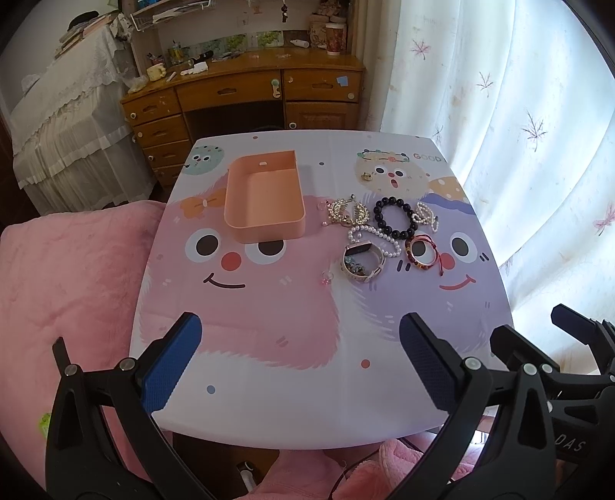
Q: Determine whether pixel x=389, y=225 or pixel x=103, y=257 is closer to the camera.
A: pixel x=389, y=225
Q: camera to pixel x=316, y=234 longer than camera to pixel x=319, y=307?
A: Yes
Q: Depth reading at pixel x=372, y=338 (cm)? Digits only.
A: 30.5
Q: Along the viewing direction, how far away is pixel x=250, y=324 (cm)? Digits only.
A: 31.9
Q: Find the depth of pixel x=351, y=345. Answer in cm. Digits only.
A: 30.2
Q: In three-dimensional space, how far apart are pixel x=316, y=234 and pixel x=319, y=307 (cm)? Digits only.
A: 12.9
